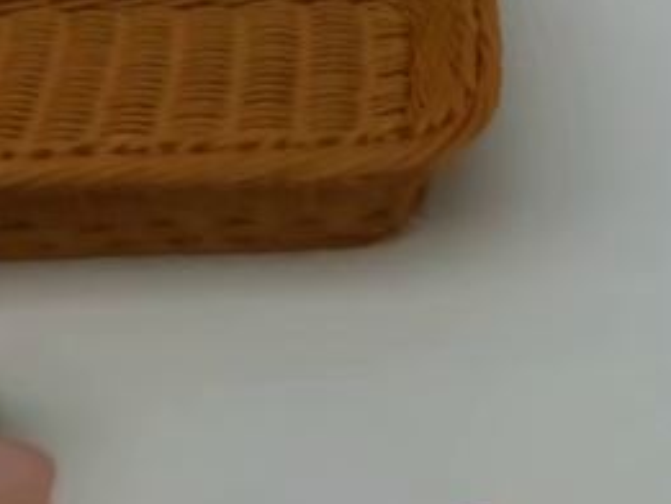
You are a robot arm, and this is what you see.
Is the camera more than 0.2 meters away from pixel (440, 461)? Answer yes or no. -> Yes
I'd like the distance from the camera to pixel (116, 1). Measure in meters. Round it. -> Roughly 0.64 meters
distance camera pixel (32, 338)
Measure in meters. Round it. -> Roughly 0.53 meters
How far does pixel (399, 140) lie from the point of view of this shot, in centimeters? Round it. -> Roughly 48 centimeters
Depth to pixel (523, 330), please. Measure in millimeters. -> Roughly 509 millimeters
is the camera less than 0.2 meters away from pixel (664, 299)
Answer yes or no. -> No
